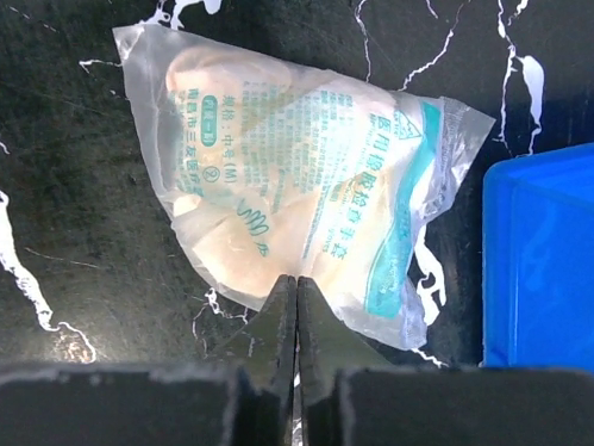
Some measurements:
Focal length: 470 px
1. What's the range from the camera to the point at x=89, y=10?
0.139 m.
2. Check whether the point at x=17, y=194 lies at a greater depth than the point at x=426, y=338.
Nope.
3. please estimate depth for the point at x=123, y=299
0.168 m.
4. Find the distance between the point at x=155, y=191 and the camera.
0.156 m.
